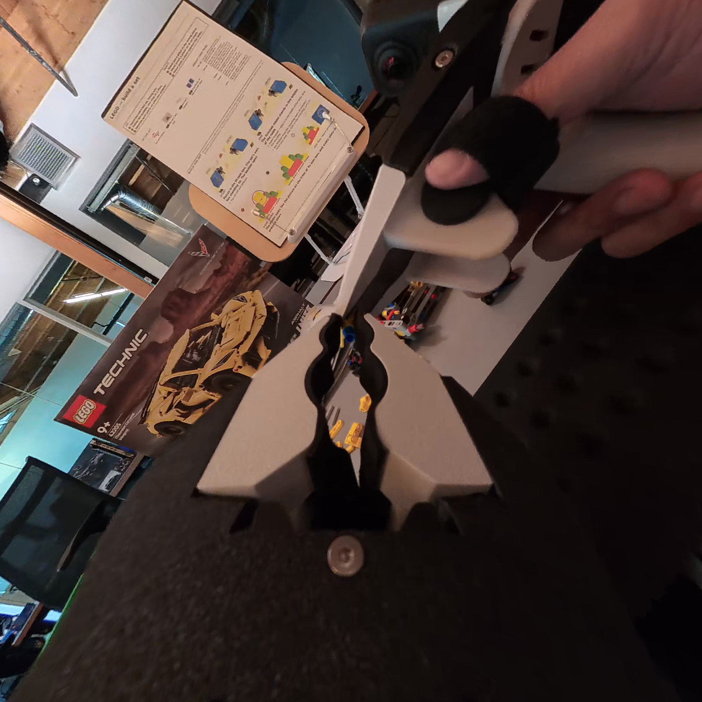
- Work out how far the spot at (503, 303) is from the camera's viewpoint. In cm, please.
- I'd estimate 23.7 centimetres.
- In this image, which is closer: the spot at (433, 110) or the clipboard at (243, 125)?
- The spot at (433, 110), it seems.
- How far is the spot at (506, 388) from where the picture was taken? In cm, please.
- Depth: 17.1 centimetres.
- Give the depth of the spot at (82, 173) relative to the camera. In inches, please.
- Close to 119.1 inches.
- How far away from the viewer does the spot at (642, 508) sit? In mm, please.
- Roughly 105 millimetres.
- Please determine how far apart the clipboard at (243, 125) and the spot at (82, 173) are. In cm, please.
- Around 380.5 centimetres.
